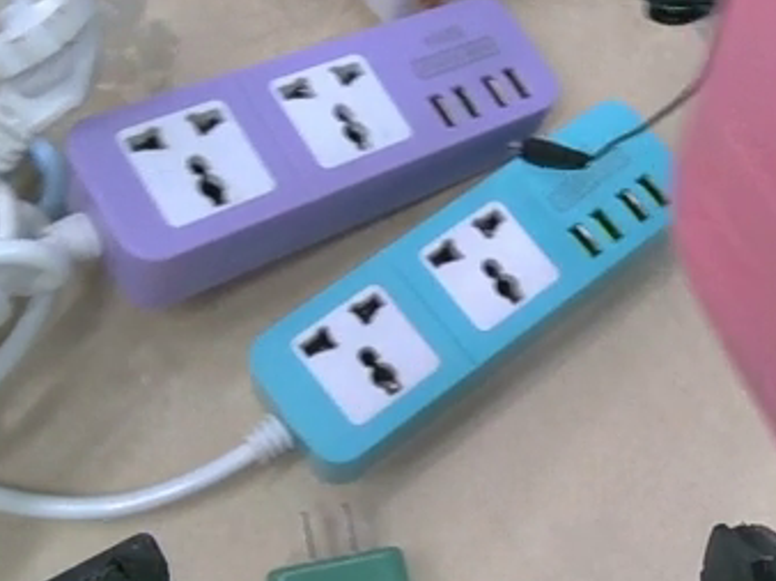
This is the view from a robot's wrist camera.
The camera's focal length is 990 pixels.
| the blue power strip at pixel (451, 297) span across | 2 inches |
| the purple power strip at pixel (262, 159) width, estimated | 2 inches |
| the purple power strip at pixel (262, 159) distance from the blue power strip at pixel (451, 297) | 3 inches |
